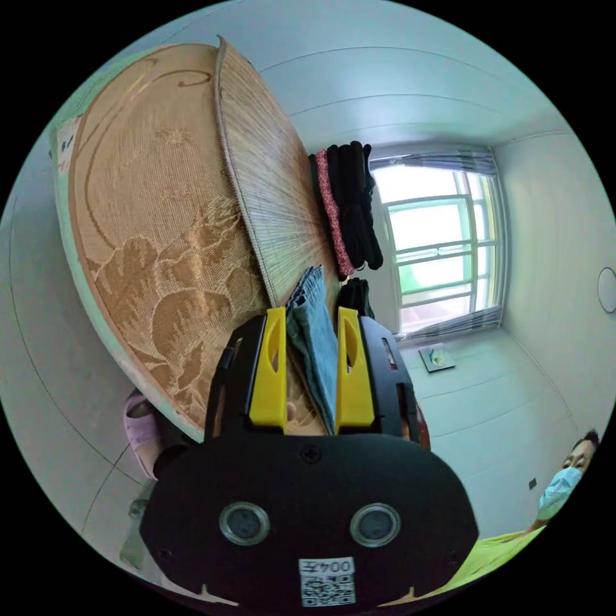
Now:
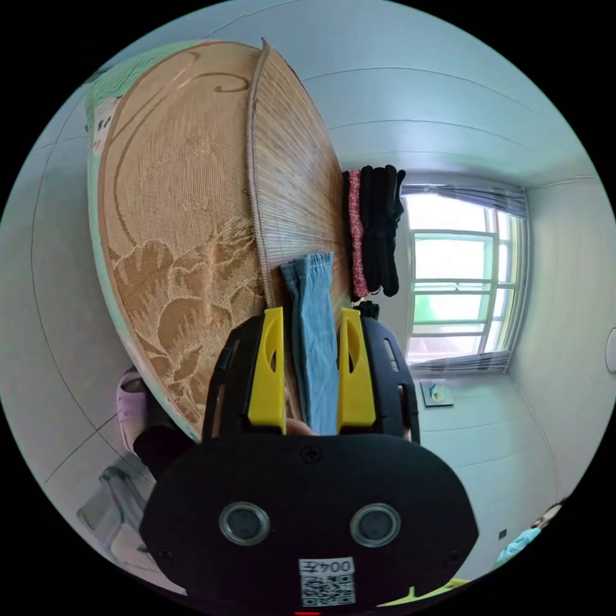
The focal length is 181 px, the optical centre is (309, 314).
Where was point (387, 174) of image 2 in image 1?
[354, 150]
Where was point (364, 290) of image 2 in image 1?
[350, 268]
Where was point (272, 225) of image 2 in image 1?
[255, 204]
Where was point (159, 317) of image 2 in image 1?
[151, 321]
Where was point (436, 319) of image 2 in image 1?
[423, 286]
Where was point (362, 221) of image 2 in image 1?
[335, 200]
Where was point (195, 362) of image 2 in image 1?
[199, 361]
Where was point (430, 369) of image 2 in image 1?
[425, 336]
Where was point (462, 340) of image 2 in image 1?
[452, 302]
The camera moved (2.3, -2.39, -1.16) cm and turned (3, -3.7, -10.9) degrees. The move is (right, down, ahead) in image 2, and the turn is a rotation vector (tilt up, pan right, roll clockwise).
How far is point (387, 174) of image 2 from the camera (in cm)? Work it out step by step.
Match in image 1: (354, 150)
Lens distortion: too large to triangulate
Depth ≈ 74.8 cm
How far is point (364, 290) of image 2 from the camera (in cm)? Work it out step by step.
Match in image 1: (350, 268)
Lens distortion: small
With the camera's turn undone = (350, 268) rotated by (-3, 3.7, 10.9) degrees = (369, 287)
Shift in x = 369 − 364 = 5 px, too small to triangulate
Depth ≈ 108.7 cm
